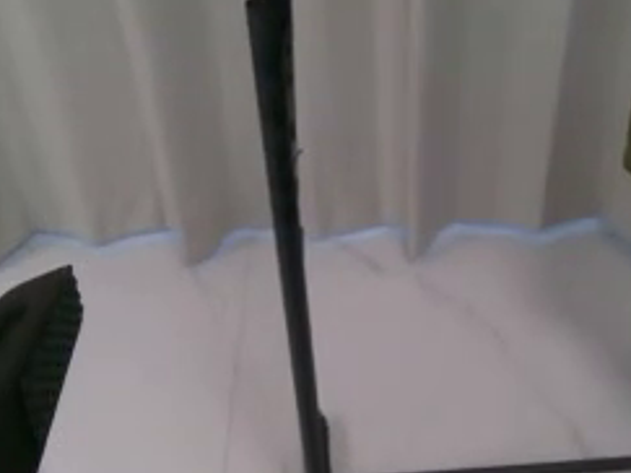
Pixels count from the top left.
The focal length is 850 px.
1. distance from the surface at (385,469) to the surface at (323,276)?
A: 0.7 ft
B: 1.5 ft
B
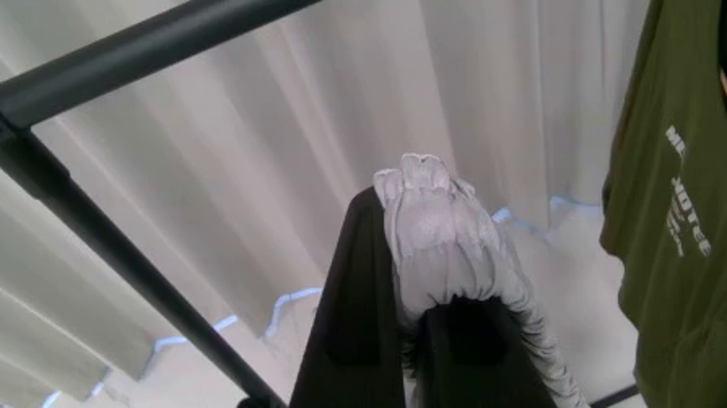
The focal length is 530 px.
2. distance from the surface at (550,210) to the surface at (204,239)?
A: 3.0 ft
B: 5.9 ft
A
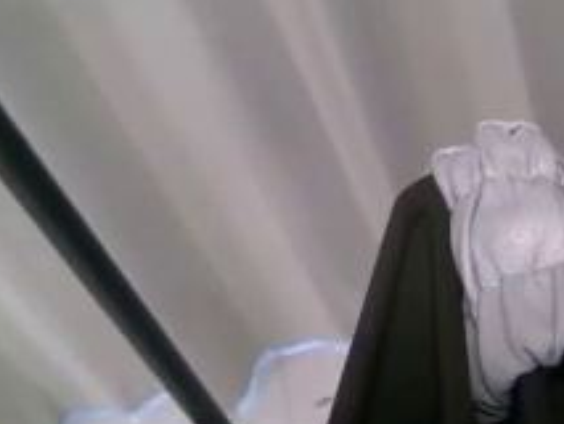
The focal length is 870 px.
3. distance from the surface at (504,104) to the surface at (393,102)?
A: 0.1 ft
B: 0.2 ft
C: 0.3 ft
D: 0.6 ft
D
